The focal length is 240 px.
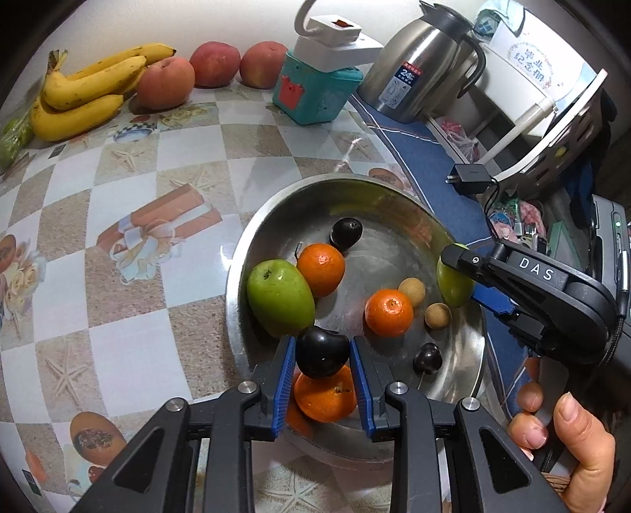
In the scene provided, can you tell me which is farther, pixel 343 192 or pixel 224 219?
pixel 343 192

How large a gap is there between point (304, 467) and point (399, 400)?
11.7cm

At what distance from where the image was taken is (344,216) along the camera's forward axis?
0.703 feet

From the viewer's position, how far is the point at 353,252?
211mm

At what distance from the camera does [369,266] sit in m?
0.213

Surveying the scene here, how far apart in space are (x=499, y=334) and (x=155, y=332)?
0.381m

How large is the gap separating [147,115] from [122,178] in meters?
0.107

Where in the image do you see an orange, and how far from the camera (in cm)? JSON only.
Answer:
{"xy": [325, 397], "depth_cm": 12.6}

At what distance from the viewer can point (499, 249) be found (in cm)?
10.8

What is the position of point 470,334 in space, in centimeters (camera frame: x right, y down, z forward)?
(15.2, 5.7, 20.6)

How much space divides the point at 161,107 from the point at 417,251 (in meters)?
0.336

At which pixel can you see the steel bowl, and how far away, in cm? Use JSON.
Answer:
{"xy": [252, 221], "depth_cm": 14.8}

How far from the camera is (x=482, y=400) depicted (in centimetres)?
20.9

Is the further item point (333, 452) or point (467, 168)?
point (467, 168)

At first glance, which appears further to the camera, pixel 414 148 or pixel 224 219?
pixel 414 148

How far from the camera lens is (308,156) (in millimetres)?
235

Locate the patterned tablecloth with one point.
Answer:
[118, 190]

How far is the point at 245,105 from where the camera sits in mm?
237

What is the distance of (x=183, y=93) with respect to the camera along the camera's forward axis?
0.603ft

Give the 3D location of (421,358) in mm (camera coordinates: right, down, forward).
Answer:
(86, 67, 183)

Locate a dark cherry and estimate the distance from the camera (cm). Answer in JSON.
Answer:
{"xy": [322, 353], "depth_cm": 10.9}
